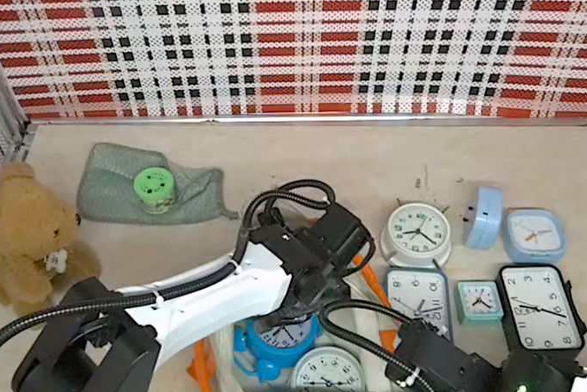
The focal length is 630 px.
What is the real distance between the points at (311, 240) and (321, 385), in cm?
25.6
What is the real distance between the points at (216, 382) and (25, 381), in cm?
26.9
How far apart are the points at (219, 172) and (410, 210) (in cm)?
34.6
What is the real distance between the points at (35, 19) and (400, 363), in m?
0.868
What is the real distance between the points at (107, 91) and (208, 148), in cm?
22.9
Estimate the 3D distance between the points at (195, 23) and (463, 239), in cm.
58.9
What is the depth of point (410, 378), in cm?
57.6
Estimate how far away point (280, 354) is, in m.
0.899
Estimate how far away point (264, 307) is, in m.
0.627
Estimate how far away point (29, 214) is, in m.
0.852
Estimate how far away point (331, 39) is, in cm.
114.9
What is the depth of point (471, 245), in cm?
102.0
